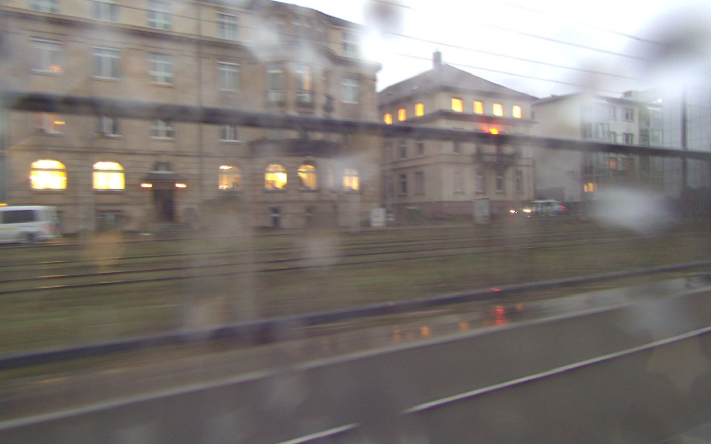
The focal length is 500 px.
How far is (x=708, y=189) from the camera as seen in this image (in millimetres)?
4299

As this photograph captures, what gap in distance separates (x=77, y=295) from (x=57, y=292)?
72 cm

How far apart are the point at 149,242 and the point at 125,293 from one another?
376 inches

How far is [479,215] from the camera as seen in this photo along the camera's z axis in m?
34.1

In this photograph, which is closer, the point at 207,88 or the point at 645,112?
the point at 207,88

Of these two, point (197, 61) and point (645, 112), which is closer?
point (197, 61)

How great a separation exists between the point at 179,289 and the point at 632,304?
4.52 meters

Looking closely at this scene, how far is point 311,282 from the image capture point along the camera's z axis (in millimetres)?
6302

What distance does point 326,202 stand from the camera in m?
39.4

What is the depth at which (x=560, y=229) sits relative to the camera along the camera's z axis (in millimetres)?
3211

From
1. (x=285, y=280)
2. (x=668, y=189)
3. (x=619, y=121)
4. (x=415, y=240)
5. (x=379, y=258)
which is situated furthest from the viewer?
(x=619, y=121)

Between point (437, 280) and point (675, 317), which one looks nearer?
point (675, 317)

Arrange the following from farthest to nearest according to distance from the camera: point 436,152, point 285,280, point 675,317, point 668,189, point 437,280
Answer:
point 436,152
point 285,280
point 437,280
point 668,189
point 675,317

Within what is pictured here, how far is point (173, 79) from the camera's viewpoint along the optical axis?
331 centimetres

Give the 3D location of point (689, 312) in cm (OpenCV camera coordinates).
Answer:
(235, 61, 366)

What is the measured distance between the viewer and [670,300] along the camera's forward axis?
3.51 m

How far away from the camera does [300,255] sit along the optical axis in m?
10.2

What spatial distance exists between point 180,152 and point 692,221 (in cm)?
3518

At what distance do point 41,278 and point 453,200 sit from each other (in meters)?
44.6

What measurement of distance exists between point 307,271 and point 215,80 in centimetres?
420

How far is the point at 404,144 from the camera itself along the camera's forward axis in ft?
174

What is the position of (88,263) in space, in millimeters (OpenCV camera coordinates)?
(-5079, 764, 9255)

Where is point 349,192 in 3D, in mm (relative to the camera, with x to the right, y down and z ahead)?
(-587, -2459, 43091)
